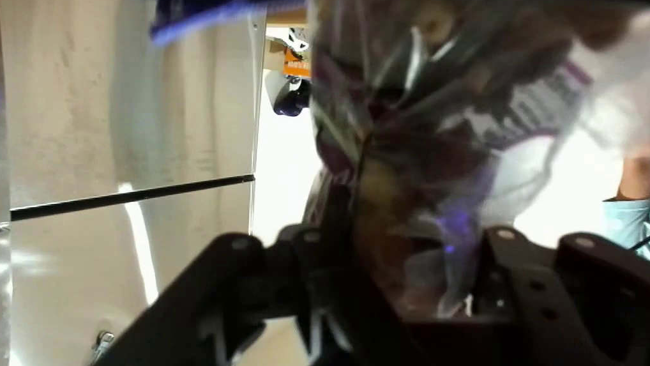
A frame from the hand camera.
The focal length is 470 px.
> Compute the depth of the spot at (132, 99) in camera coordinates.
93.1 centimetres
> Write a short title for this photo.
Robot gripper holding a plastic bag
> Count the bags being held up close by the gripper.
There is one bag in the gripper.
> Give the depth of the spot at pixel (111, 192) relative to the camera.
94.7 centimetres
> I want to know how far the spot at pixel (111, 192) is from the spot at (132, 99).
19.6 centimetres
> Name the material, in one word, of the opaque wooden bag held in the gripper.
Plastic
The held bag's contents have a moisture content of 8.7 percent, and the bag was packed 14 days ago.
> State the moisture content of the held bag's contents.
8.7 percent
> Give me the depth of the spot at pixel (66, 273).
91.0 centimetres
